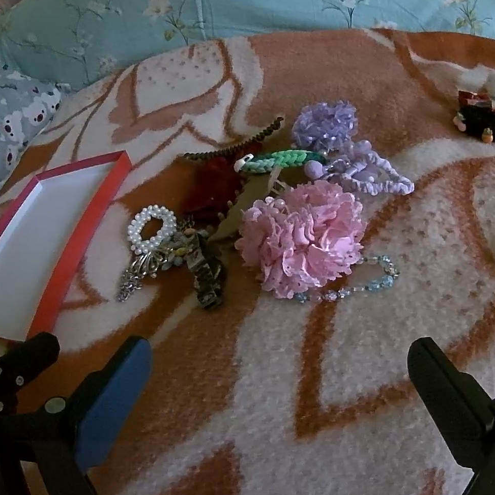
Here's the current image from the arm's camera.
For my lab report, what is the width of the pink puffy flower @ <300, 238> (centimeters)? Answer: Close to 8.3 centimeters.
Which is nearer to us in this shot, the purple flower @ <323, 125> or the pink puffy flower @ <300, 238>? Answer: It looks like the pink puffy flower is nearer.
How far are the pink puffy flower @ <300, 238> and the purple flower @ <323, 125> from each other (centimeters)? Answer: Just about 17.3 centimeters.
